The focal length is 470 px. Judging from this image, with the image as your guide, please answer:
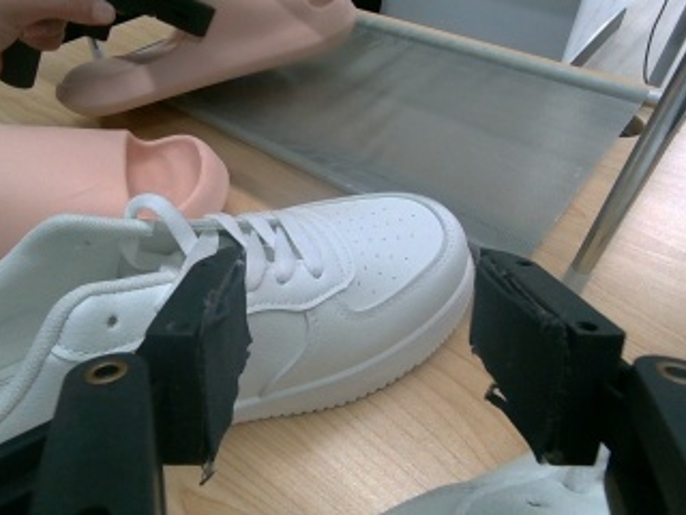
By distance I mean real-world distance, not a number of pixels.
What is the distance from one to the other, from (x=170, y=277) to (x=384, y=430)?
12.2cm

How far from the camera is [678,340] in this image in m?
0.25

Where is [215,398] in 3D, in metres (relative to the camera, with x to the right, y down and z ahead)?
(-0.021, 0.023, 0.076)

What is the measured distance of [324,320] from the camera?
18.8 centimetres

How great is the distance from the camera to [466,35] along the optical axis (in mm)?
1759

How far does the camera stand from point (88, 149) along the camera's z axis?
26.6 centimetres

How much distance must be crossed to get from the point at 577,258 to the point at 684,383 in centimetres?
19.6

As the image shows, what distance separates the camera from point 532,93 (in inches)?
16.63

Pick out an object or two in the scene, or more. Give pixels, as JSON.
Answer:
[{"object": "white lace-up sneaker", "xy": [318, 280]}]

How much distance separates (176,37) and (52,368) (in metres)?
0.32

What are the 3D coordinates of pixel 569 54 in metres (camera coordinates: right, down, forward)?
(0.788, -0.708, 1.656)

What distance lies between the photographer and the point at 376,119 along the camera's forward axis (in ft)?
1.31

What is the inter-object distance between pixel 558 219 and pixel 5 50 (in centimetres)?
38.2

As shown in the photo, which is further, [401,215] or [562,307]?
[401,215]

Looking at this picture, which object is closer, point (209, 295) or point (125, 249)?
point (209, 295)

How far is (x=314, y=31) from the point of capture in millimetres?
381

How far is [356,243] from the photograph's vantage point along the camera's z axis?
21.0 cm

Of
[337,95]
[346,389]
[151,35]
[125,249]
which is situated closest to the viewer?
[125,249]
